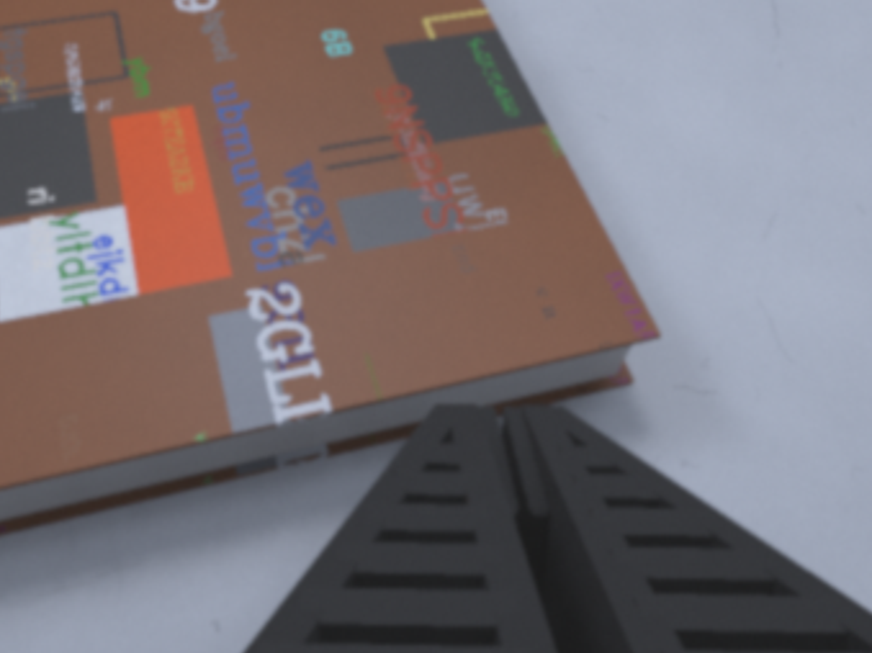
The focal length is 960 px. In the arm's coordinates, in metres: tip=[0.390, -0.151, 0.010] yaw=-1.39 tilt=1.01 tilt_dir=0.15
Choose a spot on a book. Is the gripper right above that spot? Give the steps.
Book: pixel (14, 168)
Spot straight below the gripper: (472, 507)
Offset right in the image ≈ -0.062 m
Offset up in the image ≈ 0.040 m
Image right, in the arm's axes = (cos(yaw), sin(yaw)) = (cos(-1.39), sin(-1.39)) = (0.180, -0.984)
Image up, in the arm's axes = (-sin(yaw), cos(yaw)) = (0.984, 0.180)
Move = offset right × image right + offset up × image up = -0.062 × (0.180, -0.984) + 0.040 × (0.984, 0.180) = (0.028, 0.068) m
New position = tip + move = (0.390, -0.151) + (0.028, 0.068) = (0.418, -0.083) m
Length of the move = √(0.028² + 0.068²) = 0.074 m
Lined up (within 0.02 m)? 0.074 ≥ 0.02, so no
